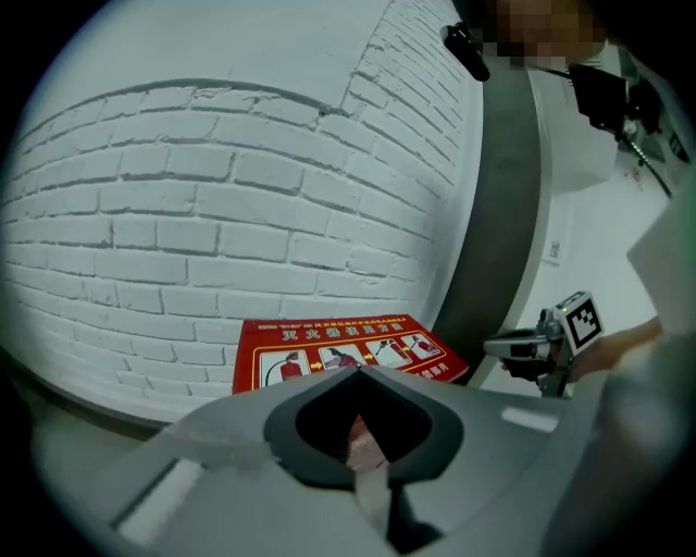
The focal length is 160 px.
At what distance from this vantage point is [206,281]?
0.238 metres

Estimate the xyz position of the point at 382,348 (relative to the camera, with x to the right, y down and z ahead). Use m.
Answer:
(0.053, 0.112, 0.251)

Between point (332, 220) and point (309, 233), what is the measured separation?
50mm

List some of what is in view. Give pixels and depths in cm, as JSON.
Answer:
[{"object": "red box", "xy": [331, 348], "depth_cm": 22.8}]

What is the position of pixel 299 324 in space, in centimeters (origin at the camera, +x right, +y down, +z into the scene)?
(-8.3, 7.6, 26.2)

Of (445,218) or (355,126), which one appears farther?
(445,218)

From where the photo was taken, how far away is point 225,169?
0.645 ft

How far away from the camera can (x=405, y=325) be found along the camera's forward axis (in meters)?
0.332

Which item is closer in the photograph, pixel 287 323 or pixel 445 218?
pixel 287 323

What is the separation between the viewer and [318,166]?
0.256 metres

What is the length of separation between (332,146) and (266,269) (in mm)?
256

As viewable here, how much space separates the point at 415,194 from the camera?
356mm

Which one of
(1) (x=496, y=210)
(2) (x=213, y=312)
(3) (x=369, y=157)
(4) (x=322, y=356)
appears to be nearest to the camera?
(4) (x=322, y=356)

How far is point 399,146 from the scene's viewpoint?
0.299 metres

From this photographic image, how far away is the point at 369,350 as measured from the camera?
0.240 m

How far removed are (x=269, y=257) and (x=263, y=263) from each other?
16 millimetres

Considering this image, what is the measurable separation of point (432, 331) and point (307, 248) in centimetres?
47.8

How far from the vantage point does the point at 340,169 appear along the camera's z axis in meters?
0.273
